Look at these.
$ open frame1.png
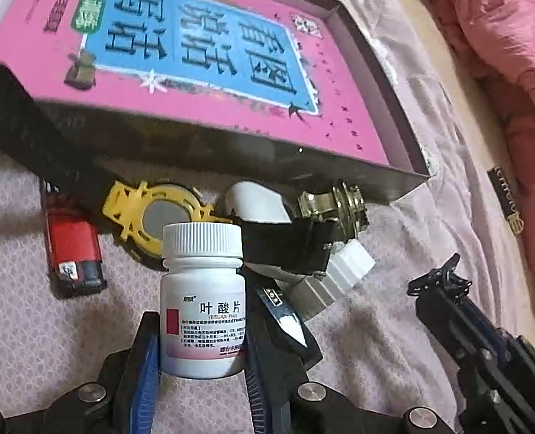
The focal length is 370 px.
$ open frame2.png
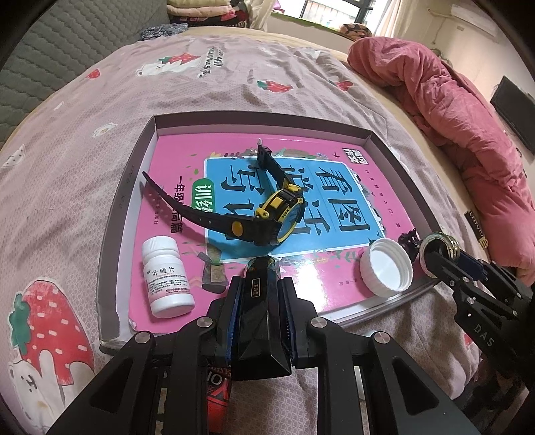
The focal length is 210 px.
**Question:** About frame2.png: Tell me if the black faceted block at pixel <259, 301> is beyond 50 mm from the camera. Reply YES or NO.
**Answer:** YES

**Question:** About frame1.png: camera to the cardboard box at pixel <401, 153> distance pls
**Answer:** 273 mm

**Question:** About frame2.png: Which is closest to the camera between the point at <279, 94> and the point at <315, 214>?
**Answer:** the point at <315, 214>

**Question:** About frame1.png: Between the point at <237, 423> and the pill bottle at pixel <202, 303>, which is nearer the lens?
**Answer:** the pill bottle at pixel <202, 303>

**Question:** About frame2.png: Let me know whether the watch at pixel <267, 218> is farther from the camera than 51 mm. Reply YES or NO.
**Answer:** YES

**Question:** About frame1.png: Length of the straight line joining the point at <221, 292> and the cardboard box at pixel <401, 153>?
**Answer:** 221 mm

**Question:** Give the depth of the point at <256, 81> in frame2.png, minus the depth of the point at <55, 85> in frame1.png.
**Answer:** 164 mm

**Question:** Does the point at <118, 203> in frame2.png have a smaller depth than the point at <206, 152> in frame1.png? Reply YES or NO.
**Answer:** YES

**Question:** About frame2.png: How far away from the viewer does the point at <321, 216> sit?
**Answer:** 182 mm

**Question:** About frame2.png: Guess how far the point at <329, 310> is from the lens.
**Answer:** 137 mm

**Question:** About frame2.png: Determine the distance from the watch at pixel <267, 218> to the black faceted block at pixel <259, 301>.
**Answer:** 52 mm

